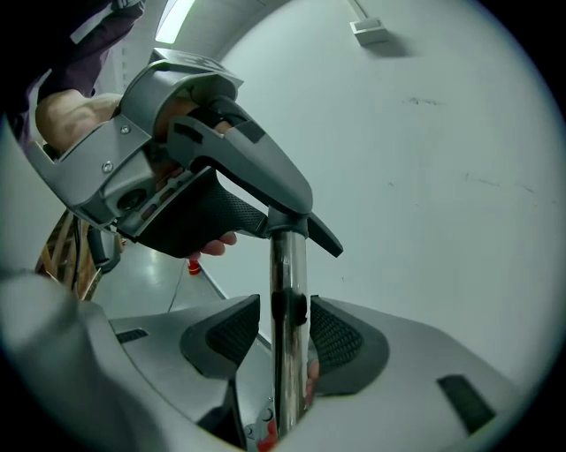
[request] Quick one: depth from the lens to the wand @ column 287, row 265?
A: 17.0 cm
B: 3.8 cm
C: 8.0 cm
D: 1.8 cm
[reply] C
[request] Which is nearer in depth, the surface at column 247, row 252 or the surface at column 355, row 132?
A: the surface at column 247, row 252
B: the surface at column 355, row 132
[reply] B
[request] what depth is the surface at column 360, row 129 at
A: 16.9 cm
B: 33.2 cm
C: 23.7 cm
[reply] C
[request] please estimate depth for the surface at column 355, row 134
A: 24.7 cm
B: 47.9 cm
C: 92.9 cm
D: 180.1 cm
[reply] A
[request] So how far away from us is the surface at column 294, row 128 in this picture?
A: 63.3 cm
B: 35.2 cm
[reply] B
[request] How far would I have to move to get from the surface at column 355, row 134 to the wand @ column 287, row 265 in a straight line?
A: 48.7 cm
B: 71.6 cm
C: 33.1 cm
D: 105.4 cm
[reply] C
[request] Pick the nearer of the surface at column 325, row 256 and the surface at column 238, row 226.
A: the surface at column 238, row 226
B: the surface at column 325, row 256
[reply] A
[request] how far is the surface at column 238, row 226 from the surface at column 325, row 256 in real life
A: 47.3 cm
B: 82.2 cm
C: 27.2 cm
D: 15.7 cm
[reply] C
